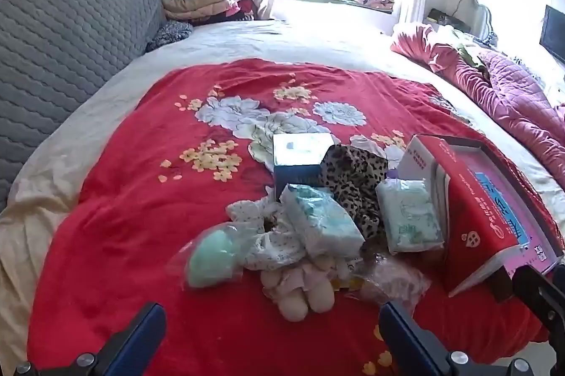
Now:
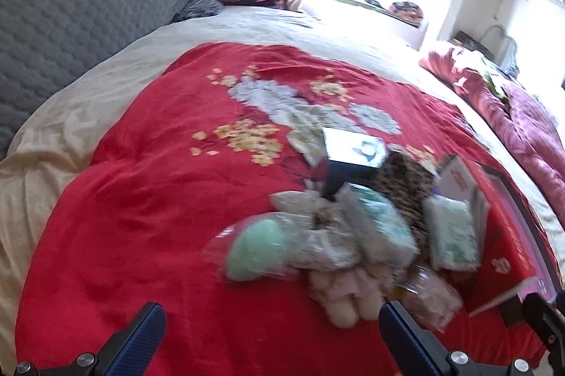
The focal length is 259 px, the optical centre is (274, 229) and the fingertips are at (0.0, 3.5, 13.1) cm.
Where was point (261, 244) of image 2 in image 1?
[211, 253]
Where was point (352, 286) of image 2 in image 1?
[299, 281]
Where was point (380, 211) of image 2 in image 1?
[315, 206]
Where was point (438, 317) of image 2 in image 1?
[401, 302]
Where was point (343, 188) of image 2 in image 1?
[284, 190]
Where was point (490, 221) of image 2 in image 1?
[452, 195]
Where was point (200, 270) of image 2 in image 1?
[167, 283]
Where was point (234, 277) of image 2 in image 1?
[195, 285]
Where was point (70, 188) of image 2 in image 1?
[62, 227]
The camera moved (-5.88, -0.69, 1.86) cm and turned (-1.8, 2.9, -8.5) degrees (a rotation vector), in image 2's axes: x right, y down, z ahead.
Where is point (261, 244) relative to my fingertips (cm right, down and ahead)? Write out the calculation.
In image 1: (211, 253)
Lens distortion: small
With the camera's turn undone = (211, 253) rotated by (1.8, -2.9, 8.5) degrees = (195, 234)
Disparity in x = 195 − 261 = -66 px
Pixels from centre = 195 − 274 = -79 px
Depth = (focal length × move right − pixels from centre × move ahead) / disparity = (259 × (-5.88) − (-79) × 1.86) / (-66) = (-1522.92 − (-146.94)) / (-66) = -1375.98 / (-66) = 20.8 cm
Right of the camera = (x − centre x) × depth / focal length = (261 − 274) × 20.8 / 259 = -1.0 cm
Down from the camera = (y − centre y) × depth / focal length = (244 − 229) × 20.8 / 259 = 1.2 cm
Offset = (right, down, depth) − fingertips = (-1.0, 1.2, 20.8) − (0.0, 3.5, 13.1) = (-1.0, -2.3, 7.7) cm
Would the fingertips close on that exact spot? no
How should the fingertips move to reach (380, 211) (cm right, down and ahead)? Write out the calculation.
In image 1: (315, 206)
Lens distortion: too large to triangulate
Estimated depth ≈ 19.5 cm
Right of the camera ≈ 8.5 cm
Down from the camera ≈ -1.5 cm
Offset = (right, down, depth) − fingertips = (8.5, -1.5, 19.5) − (0.0, 3.5, 13.1) = (8.5, -5.0, 6.4) cm
Would the fingertips close on that exact spot? no
